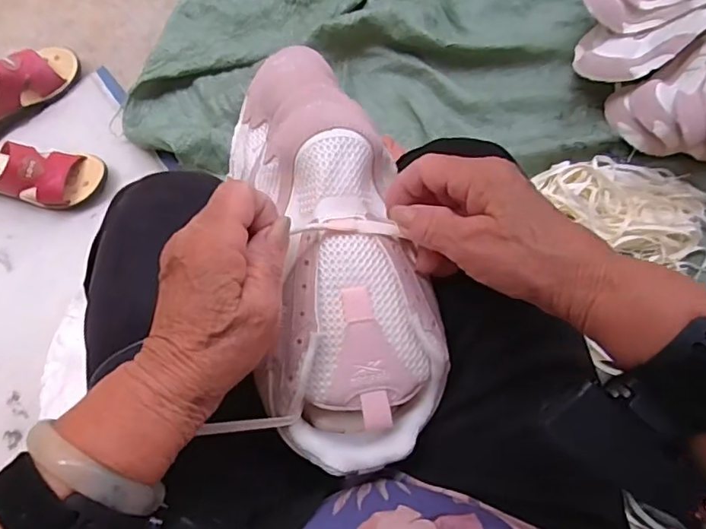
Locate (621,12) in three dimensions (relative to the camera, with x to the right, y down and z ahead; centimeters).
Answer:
(37.2, -34.9, 77.1)

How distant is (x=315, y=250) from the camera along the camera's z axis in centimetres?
31.4

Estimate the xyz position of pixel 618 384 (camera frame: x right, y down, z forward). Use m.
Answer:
(0.122, 0.055, 0.255)

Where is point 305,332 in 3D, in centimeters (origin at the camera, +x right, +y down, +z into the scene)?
(-2.6, 3.7, 30.0)

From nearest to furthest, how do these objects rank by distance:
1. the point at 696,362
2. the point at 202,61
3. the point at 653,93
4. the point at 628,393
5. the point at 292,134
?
the point at 696,362 → the point at 628,393 → the point at 292,134 → the point at 653,93 → the point at 202,61

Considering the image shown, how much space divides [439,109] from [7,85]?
64.2cm

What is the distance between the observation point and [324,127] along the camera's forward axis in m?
0.33

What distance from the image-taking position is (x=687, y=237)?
0.80m

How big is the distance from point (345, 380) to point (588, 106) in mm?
720

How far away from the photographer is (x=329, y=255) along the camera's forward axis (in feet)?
1.03

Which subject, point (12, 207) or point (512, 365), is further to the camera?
point (12, 207)

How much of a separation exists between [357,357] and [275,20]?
0.74 metres

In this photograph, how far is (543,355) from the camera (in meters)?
0.33

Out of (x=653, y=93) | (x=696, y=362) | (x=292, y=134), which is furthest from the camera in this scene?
(x=653, y=93)

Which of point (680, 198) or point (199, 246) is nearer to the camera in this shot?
point (199, 246)

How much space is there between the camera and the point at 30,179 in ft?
2.44

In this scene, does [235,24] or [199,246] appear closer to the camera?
[199,246]

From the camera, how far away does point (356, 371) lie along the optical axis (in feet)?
1.00

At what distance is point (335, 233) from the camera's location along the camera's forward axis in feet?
1.04

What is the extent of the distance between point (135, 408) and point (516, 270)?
0.600ft

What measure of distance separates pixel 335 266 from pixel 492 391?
126 millimetres

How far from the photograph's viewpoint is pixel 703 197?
2.666ft

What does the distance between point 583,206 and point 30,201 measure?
80.3 centimetres
